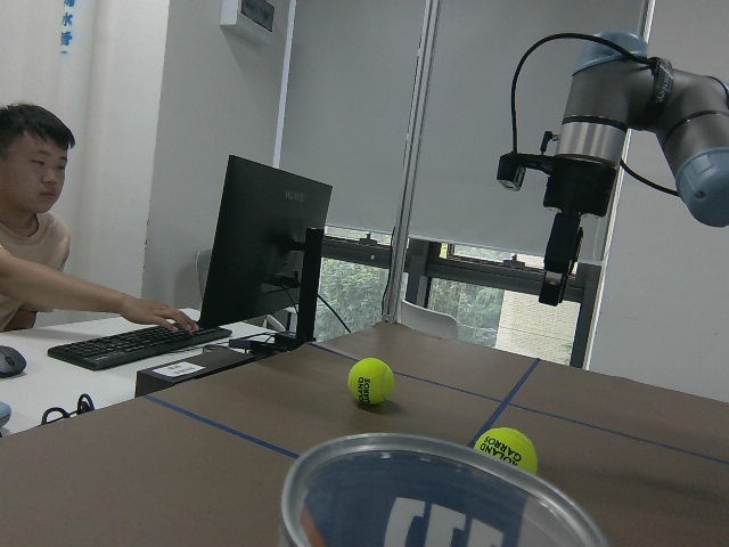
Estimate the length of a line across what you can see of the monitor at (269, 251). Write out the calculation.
True span: about 31.3 cm
Opposite edges: (258, 315), (284, 171)
Span in pixels = sqrt((284 - 258)^2 + (315 - 171)^2) = 146 px
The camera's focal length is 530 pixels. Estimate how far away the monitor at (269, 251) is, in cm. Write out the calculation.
Depth = focal length * true span / span in pixels = 530 * 31.3 / 146 = 113.6 cm
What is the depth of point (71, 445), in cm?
53.5
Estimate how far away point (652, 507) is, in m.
0.59
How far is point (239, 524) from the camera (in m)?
0.45
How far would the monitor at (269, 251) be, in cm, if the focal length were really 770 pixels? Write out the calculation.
Depth = focal length * true span / span in pixels = 770 * 31.3 / 146 = 165.1 cm
